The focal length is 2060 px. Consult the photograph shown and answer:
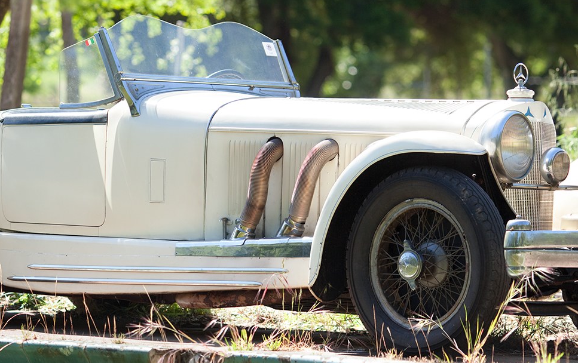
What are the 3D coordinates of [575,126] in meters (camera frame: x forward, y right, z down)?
(19.68, 2.73, -0.53)

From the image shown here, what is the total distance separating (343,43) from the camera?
60.2m

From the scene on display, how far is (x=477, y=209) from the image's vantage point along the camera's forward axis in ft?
26.2

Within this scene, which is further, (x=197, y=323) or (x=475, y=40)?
(x=475, y=40)

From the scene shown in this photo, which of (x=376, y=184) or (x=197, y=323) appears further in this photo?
(x=197, y=323)

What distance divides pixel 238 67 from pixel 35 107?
3.75 ft

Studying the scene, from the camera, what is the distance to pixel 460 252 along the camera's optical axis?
831 cm

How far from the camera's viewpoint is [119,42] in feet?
35.8

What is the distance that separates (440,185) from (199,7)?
28.3m

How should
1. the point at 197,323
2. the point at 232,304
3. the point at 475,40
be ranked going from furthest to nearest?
the point at 475,40, the point at 197,323, the point at 232,304

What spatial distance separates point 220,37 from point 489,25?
148 feet

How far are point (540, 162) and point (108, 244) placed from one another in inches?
87.2

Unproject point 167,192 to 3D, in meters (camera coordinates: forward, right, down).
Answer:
(9.90, -0.58, 0.05)

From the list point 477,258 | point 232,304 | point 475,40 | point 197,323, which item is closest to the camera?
point 477,258

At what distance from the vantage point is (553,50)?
192ft

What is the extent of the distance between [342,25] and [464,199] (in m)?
46.8

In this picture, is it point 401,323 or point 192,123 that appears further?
point 192,123

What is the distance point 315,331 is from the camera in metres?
10.4

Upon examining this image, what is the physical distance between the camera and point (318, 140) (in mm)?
9414

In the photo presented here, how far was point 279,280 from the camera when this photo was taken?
29.3ft

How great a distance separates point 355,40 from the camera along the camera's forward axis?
185 feet

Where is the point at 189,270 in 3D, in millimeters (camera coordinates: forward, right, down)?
(9498, -459, 408)

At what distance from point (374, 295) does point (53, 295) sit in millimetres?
5043
